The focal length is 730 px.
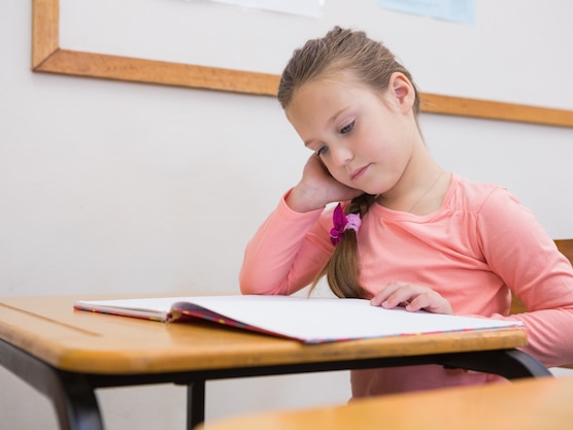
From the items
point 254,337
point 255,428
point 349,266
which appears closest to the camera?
point 255,428

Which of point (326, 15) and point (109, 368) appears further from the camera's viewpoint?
point (326, 15)

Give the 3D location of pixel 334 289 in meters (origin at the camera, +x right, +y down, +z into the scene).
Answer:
(0.07, 0.12, 1.14)

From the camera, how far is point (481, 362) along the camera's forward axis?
734mm

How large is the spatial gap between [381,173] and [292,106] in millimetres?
171

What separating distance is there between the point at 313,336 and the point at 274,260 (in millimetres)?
601

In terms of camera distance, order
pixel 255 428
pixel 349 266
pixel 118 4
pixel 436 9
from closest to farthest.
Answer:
pixel 255 428
pixel 349 266
pixel 118 4
pixel 436 9

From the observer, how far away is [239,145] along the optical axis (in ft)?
5.04

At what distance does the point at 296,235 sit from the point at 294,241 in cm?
1

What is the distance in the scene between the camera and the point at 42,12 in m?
1.35

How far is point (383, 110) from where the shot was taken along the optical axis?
111cm

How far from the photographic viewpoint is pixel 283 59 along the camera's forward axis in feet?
5.15

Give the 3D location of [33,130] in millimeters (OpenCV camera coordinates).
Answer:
(-471, -157, 1373)

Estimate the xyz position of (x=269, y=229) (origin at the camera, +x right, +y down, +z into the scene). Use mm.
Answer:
(-28, 24, 1200)

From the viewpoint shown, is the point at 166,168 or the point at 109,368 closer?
the point at 109,368

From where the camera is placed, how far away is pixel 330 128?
1070 millimetres

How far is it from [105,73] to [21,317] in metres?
0.71

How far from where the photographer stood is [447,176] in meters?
1.15

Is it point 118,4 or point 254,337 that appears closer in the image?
point 254,337

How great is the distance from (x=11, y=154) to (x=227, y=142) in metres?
0.42

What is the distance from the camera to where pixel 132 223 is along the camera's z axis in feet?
4.77

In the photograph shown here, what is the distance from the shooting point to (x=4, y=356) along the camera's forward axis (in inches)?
27.9

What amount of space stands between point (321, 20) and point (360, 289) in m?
0.72
